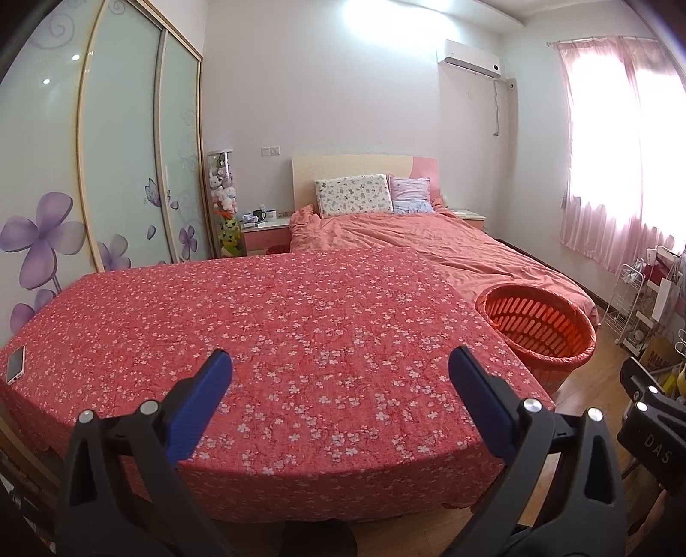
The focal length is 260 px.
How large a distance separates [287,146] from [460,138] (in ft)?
6.007

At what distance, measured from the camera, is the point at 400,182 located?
2320 mm

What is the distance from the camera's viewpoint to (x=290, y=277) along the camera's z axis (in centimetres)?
55.3

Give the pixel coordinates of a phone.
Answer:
(14, 363)

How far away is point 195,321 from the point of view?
401mm

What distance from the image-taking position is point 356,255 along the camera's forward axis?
66.8 centimetres

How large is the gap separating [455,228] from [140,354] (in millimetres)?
2032

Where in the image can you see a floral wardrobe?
(119,162)

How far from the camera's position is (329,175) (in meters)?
2.256

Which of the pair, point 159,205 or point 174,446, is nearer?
point 174,446

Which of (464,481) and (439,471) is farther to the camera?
(464,481)

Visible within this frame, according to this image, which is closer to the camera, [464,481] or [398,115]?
[464,481]

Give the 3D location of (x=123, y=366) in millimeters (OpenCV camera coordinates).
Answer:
(-325, 129, 278)

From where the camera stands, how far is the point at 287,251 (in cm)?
210.7

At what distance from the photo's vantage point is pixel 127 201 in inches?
40.08

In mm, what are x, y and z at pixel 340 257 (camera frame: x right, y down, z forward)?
(-1, -57, 654)

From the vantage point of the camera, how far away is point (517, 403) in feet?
0.218

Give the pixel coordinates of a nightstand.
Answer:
(263, 232)

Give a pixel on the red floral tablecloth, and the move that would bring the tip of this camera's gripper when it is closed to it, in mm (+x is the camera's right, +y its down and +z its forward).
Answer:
[278, 325], offset (-96, 35, 266)

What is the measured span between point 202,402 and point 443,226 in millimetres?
2092

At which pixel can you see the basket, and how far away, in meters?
[537,327], 0.496 meters

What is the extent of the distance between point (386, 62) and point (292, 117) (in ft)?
3.714
